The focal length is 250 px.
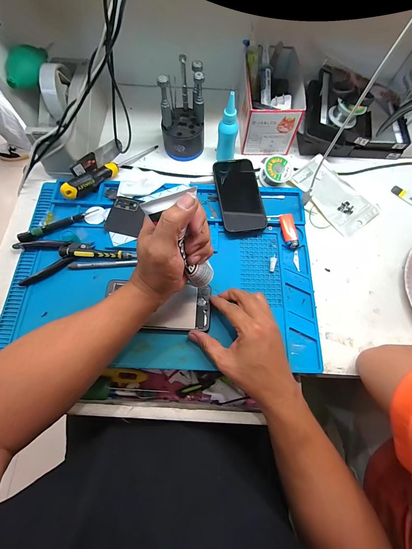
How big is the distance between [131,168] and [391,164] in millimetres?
522

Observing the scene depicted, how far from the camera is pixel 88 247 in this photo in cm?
41.5

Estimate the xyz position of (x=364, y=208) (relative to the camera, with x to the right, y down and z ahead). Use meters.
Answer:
(0.292, -0.122, 0.457)

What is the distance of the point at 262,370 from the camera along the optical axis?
0.298 m

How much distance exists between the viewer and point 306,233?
17.18 inches

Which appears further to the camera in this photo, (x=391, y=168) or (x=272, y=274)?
(x=391, y=168)

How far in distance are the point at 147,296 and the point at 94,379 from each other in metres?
0.121

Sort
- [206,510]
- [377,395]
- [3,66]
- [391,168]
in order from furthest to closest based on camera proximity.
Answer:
1. [391,168]
2. [3,66]
3. [377,395]
4. [206,510]

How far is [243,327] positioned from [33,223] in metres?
0.401

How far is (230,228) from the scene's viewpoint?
0.416 meters

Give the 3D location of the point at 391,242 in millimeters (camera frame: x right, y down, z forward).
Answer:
(325, -56, 433)

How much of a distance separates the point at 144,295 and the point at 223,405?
247 mm

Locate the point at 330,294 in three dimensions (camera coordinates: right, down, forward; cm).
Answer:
(20.2, 3.3, 40.0)

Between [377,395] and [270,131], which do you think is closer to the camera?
[377,395]

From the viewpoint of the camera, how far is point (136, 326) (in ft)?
0.970

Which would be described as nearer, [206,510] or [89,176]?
[206,510]

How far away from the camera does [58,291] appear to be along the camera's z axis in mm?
394

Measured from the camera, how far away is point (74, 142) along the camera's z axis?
0.427 meters

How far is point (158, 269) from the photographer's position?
0.253 metres

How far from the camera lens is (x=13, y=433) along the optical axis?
0.831 feet

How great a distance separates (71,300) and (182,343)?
7.60 inches

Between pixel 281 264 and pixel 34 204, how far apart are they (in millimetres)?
453

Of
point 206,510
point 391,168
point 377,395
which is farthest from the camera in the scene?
point 391,168
